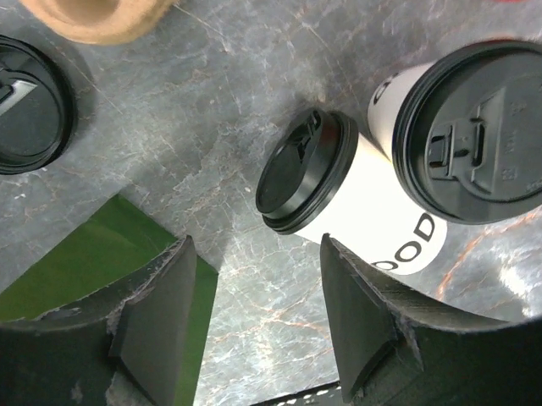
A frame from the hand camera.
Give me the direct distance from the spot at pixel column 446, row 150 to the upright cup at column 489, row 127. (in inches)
0.9
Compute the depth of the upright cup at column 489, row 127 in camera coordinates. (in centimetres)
16.9
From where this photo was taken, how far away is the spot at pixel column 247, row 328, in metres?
0.350
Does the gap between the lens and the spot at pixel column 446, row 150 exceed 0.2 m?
no
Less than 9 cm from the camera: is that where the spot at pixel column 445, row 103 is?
no
